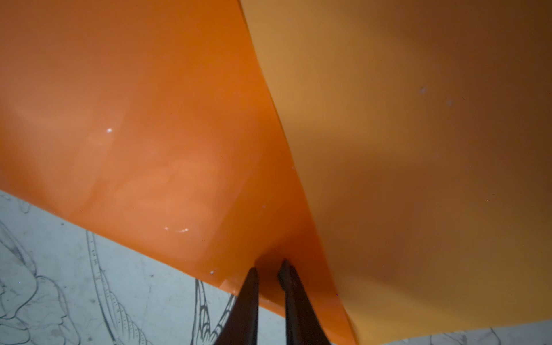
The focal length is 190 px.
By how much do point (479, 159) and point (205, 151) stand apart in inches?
4.10

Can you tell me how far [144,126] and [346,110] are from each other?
3.05 inches

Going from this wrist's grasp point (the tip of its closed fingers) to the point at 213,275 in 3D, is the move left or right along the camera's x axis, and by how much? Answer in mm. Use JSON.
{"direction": "left", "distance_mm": 28}

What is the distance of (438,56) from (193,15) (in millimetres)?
82

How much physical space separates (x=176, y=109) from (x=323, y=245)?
0.082 meters

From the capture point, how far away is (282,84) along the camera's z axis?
69 millimetres

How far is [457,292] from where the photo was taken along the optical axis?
0.088 meters

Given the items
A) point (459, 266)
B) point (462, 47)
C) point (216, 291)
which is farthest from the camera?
point (216, 291)

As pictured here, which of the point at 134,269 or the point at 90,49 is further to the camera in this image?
the point at 134,269

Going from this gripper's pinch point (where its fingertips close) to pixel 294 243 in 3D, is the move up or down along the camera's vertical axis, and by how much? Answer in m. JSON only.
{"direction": "up", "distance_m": 0.018}

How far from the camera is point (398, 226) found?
0.082m

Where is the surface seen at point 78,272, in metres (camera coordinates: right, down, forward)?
(-0.110, 0.056, 0.111)

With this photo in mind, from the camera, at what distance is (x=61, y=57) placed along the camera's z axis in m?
0.070

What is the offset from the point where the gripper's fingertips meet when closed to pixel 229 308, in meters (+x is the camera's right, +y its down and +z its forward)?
(-0.022, 0.023, 0.013)

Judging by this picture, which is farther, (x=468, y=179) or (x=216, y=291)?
(x=216, y=291)

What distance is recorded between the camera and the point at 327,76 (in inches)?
2.67

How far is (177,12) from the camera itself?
2.50 inches

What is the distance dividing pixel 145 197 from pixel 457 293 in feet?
0.483

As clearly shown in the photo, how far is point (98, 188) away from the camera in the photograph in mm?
86

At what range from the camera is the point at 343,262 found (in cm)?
8.9

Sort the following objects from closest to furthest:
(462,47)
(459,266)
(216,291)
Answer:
(462,47)
(459,266)
(216,291)

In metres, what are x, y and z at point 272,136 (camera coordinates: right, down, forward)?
(0.001, -0.011, 0.076)

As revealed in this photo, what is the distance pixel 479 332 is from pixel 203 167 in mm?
152

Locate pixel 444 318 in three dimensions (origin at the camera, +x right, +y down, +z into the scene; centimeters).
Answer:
(8.3, 6.7, 9.3)

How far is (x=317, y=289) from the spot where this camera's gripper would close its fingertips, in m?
0.024

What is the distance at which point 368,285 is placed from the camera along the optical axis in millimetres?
91
